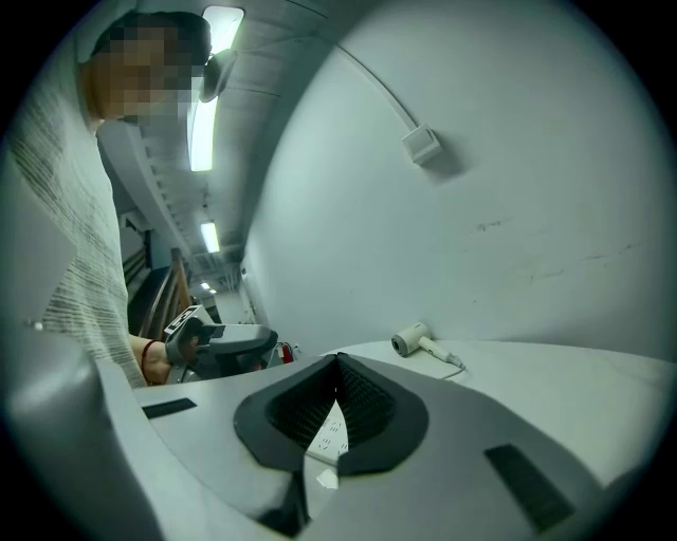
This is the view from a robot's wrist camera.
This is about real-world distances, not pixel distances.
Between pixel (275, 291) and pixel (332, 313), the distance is 1.04 m.
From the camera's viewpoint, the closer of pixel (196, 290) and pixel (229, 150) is pixel (229, 150).
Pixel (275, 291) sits 1.70 m from the camera.
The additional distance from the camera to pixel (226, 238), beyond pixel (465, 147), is 2.42 m.
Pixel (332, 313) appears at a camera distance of 0.90 m.
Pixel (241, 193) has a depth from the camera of 1.83 m.
